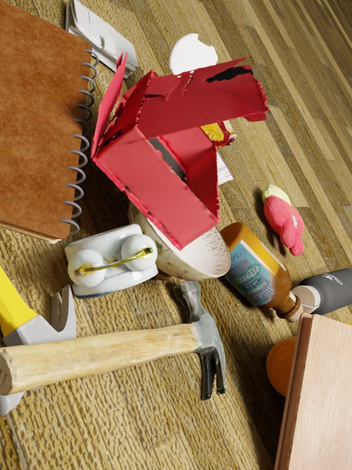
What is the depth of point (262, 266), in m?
0.769
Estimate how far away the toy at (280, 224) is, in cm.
98.3
